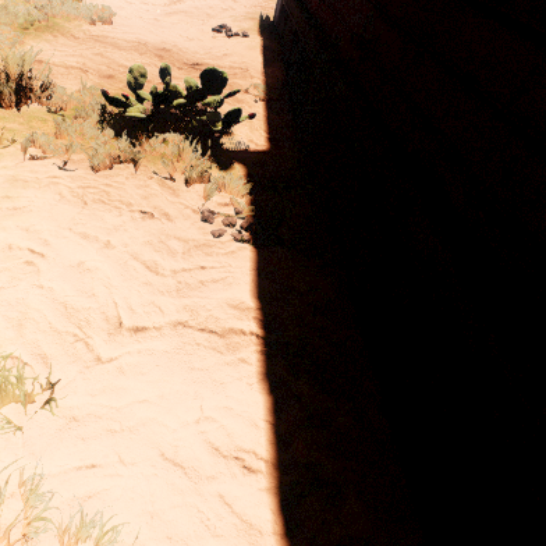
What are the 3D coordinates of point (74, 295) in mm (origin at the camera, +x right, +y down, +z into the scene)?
(-1088, 125, 2302)

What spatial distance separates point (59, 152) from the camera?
10.7ft

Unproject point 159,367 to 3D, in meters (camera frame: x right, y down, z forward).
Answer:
(-0.57, 0.46, 2.11)

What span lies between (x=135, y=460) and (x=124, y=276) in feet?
3.72

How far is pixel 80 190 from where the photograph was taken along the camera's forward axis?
119 inches

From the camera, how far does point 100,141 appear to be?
11.7 feet

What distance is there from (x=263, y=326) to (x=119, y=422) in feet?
3.19

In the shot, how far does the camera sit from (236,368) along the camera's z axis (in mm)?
2219

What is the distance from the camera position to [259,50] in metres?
6.12

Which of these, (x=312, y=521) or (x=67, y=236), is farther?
(x=67, y=236)

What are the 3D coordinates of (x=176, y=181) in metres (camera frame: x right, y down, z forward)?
(-0.77, -0.71, 3.45)

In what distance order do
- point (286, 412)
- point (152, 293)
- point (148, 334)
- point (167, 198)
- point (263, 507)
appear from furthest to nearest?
point (167, 198) → point (152, 293) → point (148, 334) → point (286, 412) → point (263, 507)

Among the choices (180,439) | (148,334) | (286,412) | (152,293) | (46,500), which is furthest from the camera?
(152,293)

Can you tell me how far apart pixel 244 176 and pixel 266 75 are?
2.53 meters

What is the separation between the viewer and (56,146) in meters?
3.34

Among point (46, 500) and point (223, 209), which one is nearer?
point (46, 500)

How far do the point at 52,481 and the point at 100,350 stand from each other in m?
0.64

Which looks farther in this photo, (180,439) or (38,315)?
(38,315)

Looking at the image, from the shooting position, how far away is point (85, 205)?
294 cm

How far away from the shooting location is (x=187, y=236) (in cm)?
292

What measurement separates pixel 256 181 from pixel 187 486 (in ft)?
8.38

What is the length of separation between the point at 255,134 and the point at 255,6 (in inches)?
172

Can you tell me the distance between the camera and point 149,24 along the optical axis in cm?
663
